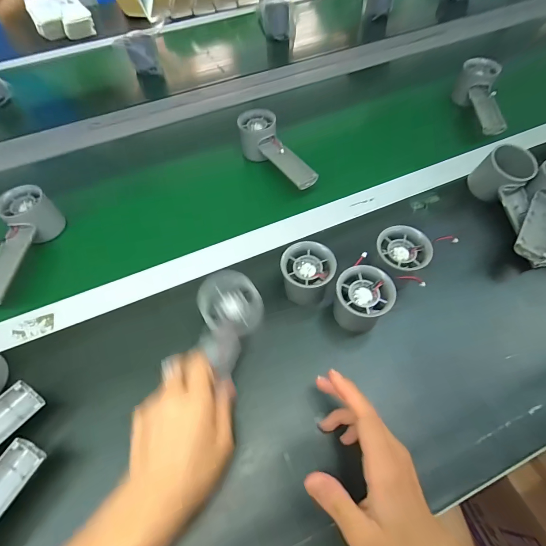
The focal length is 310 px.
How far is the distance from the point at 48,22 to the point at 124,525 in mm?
1060

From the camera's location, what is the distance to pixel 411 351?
410 mm

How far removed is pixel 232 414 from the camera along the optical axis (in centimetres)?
27.5

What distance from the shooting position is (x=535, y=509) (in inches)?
19.70

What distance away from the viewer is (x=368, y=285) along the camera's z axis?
12.64 inches

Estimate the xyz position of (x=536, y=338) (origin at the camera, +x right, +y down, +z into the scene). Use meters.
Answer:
(0.290, 0.072, 0.344)

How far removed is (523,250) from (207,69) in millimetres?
780

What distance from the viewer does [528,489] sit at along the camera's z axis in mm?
513

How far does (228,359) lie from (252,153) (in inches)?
12.77

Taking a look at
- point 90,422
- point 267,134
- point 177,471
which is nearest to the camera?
point 177,471

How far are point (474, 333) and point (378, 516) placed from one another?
26.0cm

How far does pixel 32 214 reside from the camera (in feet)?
1.304

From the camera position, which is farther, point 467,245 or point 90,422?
point 467,245

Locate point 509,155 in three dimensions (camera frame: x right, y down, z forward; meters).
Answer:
(0.306, -0.152, 0.406)

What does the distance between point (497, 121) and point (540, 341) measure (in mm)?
347

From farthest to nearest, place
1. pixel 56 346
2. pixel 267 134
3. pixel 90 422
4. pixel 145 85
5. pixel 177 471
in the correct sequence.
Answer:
pixel 145 85 → pixel 267 134 → pixel 56 346 → pixel 90 422 → pixel 177 471

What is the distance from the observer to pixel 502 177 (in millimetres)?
393

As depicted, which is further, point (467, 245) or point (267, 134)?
point (267, 134)

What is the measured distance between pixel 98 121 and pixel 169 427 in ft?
1.905

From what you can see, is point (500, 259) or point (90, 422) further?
point (500, 259)

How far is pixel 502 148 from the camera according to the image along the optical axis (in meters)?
0.410

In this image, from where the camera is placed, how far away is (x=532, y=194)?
397 mm

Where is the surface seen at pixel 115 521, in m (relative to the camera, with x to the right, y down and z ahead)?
(-0.108, 0.171, 0.215)
